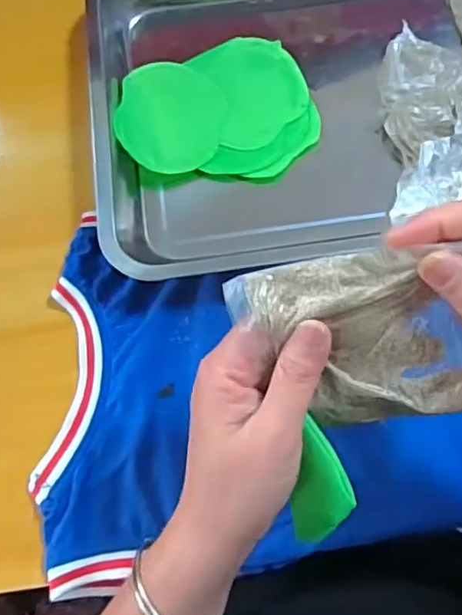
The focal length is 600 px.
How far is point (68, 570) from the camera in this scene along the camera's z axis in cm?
40.6

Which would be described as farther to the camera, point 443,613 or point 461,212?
point 443,613

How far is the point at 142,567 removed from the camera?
0.958 feet

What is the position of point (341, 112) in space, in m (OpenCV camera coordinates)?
(0.088, -0.155, 0.459)

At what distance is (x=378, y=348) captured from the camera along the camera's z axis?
0.856ft

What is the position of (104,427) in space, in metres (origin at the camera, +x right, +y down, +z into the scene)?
(-0.081, 0.078, 0.419)

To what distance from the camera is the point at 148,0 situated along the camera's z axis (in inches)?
19.09

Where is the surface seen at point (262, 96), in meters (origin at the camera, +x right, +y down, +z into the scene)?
(0.025, -0.165, 0.456)

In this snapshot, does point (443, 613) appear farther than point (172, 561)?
Yes

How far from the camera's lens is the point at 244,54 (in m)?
0.46

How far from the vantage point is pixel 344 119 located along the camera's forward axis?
457 millimetres

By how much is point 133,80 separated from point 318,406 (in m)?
0.30

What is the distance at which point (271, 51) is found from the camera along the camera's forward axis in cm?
46.4

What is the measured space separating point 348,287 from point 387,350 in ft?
0.12

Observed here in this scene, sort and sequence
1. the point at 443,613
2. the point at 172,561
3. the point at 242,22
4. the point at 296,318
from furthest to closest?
the point at 242,22 > the point at 443,613 > the point at 172,561 > the point at 296,318

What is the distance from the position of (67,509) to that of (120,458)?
0.140 feet

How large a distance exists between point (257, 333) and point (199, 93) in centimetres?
26.6

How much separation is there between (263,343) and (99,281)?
204 millimetres

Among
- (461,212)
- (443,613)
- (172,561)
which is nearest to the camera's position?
(461,212)

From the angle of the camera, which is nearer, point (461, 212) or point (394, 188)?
point (461, 212)

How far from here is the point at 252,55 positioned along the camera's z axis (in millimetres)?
464

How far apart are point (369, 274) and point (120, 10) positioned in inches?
13.99

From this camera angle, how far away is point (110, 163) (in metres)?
0.42
